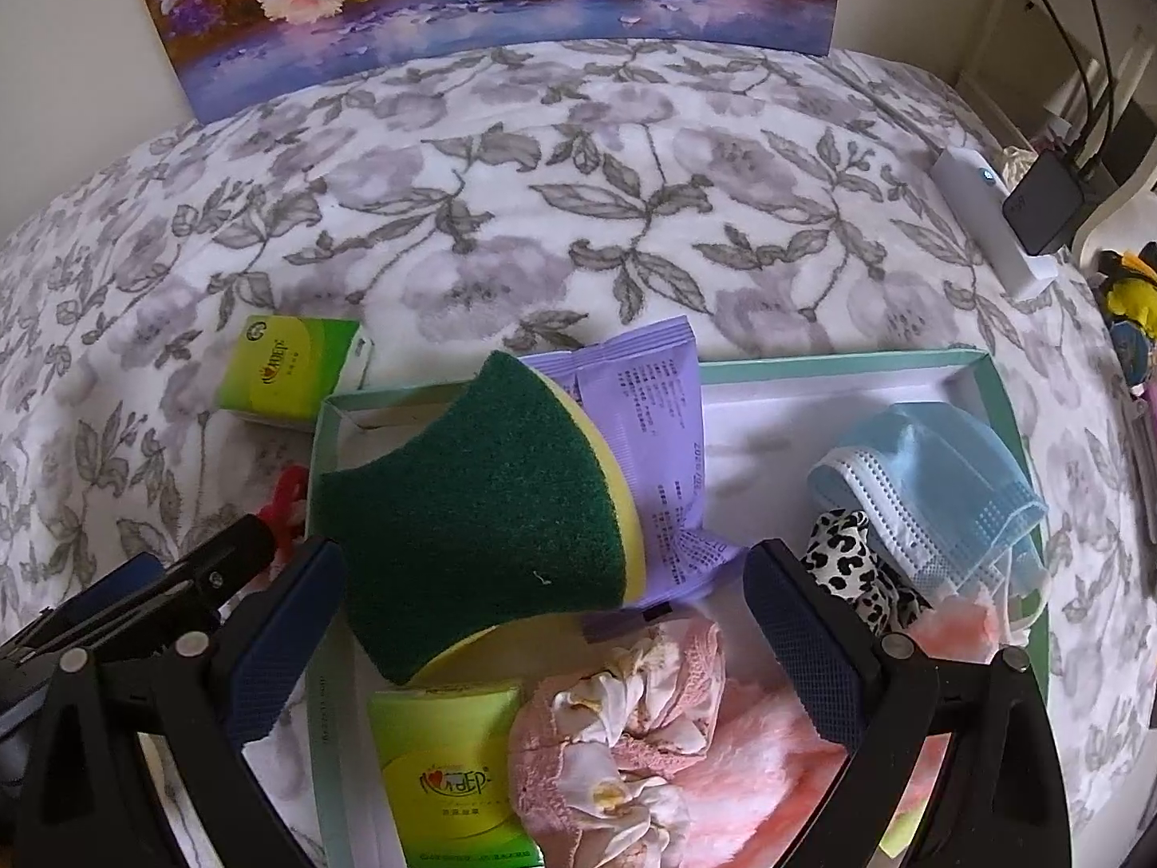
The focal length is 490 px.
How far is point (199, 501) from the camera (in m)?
0.19
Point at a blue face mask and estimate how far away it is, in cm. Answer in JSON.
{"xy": [950, 503], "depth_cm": 11.6}
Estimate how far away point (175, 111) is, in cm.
35.4
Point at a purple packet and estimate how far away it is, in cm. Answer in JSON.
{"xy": [635, 384], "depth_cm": 15.6}
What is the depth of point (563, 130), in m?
0.26
